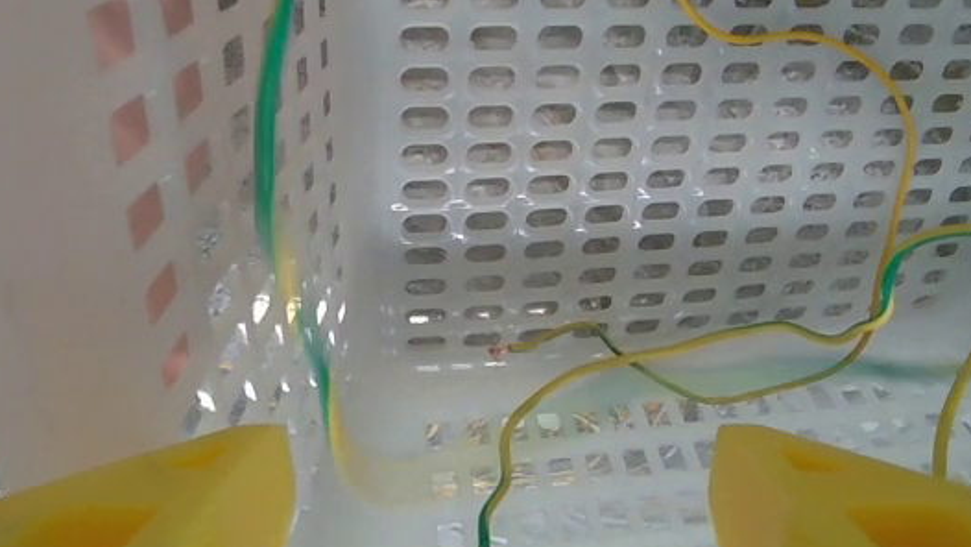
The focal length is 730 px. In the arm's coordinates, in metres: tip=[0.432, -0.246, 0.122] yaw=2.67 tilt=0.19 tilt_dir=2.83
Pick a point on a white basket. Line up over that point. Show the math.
White basket: pixel (525, 154)
Spot straight below the gripper: (426, 178)
Offset right in the picture ≈ 0.025 m
Offset up in the picture ≈ 0.005 m
Picture right, in the arm's axes = (cos(yaw), sin(yaw)) = (cos(2.67), sin(2.67)) = (-0.891, 0.454)
Picture up, in the arm's axes = (-sin(yaw), cos(yaw)) = (-0.454, -0.891)
Move = offset right × picture right + offset up × picture up = 0.025 × (-0.891, 0.454) + 0.005 × (-0.454, -0.891) = (-0.025, 0.007) m
Target = tip + move = (0.432, -0.246) + (-0.025, 0.007) = (0.407, -0.239) m
Length of the move = √((-0.025)² + 0.007²) = 0.026 m
Lined up before the move (within 0.02 m)? 0.026 ≥ 0.02, so no
